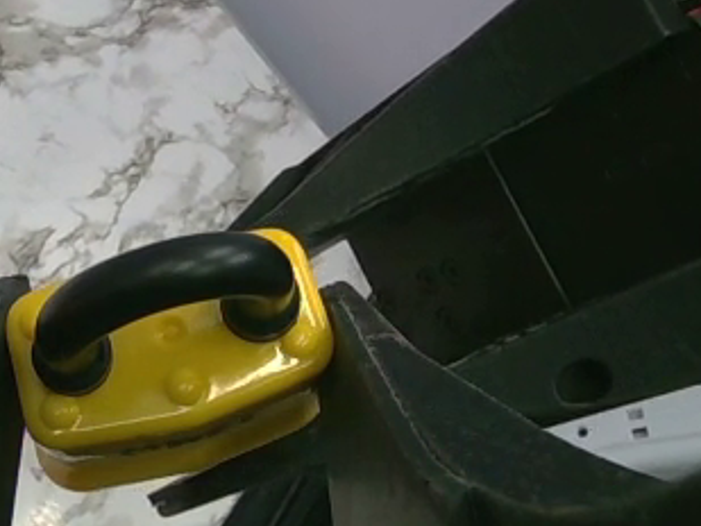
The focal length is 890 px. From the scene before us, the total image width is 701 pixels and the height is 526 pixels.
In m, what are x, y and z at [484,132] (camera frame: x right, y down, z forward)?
(0.024, -0.024, 0.167)

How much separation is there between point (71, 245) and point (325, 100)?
0.345 m

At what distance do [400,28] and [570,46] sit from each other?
62.0cm

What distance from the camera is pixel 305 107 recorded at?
2.745 feet

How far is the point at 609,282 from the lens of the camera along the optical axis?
0.184 metres

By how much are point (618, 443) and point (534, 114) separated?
395 mm

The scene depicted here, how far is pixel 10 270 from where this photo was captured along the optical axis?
514 millimetres

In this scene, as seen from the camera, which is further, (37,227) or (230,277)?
(37,227)

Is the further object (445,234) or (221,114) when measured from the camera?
(221,114)

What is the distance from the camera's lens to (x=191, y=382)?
11.6 cm

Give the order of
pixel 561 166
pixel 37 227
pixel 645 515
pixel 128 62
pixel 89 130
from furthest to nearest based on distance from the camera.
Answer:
pixel 128 62, pixel 89 130, pixel 37 227, pixel 561 166, pixel 645 515

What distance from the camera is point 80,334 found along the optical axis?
9.8 centimetres

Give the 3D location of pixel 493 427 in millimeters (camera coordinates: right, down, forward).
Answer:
(13, 16, 90)

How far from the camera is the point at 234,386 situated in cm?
11.8

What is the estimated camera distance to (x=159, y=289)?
0.314 feet

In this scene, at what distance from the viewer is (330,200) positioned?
170 millimetres

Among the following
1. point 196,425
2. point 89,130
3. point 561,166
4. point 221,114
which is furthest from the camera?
point 221,114

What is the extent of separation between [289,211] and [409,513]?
0.099m

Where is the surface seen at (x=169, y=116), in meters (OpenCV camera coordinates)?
(-0.138, -0.111, 0.659)

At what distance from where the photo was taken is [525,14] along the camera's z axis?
0.164 metres

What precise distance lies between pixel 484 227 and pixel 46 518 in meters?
0.371

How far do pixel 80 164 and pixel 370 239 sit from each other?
414mm

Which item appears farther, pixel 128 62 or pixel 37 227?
pixel 128 62
